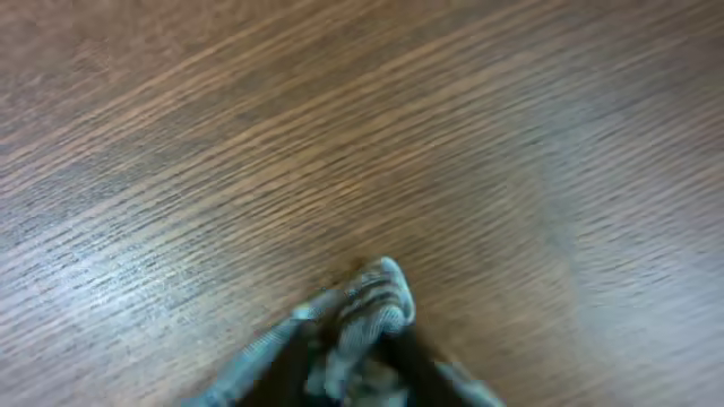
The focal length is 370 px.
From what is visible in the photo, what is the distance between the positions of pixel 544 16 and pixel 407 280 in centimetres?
8.6

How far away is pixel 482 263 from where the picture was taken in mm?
109

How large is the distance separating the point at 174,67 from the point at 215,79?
12mm

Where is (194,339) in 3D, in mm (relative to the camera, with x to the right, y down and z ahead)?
(-50, 42, 110)

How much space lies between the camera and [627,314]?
0.110 meters

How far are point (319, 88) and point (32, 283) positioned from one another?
104 millimetres

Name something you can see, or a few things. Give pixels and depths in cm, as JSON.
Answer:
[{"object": "bunched blue cuff", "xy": [368, 317], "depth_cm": 9.7}]

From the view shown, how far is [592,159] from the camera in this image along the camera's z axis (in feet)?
0.350

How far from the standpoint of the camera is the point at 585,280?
0.109 m

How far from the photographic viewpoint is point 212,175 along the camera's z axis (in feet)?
0.350

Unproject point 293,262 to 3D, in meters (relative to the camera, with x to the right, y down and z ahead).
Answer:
(-0.019, 0.018, 0.109)

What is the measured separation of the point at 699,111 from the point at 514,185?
58mm

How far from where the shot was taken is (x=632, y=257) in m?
0.109

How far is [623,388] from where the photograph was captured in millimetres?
112

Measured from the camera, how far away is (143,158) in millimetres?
106
